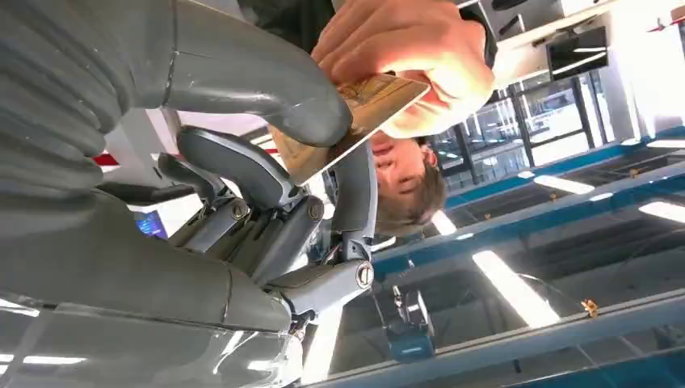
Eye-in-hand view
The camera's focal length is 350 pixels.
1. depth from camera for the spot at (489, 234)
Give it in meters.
That's 4.083 meters.
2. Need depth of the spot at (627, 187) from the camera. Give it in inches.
That's 151.5 inches.
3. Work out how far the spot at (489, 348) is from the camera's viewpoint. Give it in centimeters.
About 222.3 centimeters.
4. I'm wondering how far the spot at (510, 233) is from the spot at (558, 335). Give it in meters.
Straight line: 2.022 meters.
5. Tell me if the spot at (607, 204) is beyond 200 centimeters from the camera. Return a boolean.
true
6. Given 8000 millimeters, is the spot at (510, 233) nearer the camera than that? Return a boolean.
true
